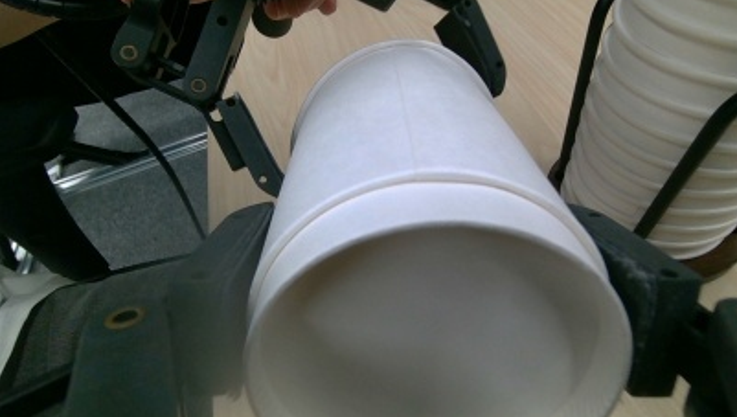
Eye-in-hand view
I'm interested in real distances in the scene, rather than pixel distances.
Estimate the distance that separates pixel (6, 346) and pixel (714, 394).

430 mm

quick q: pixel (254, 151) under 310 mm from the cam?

yes

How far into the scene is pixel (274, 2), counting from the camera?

161 mm

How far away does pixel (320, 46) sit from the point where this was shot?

424 mm

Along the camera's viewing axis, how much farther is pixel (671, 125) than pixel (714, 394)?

90 mm

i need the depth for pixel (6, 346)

316 mm

